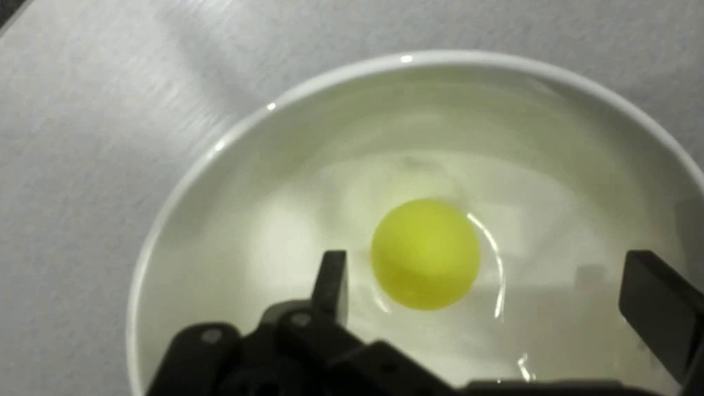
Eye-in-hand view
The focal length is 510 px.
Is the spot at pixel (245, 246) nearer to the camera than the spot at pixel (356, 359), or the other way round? spot at pixel (356, 359)
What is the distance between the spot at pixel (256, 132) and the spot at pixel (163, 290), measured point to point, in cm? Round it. 6
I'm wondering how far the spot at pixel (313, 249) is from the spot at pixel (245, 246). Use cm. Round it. 3
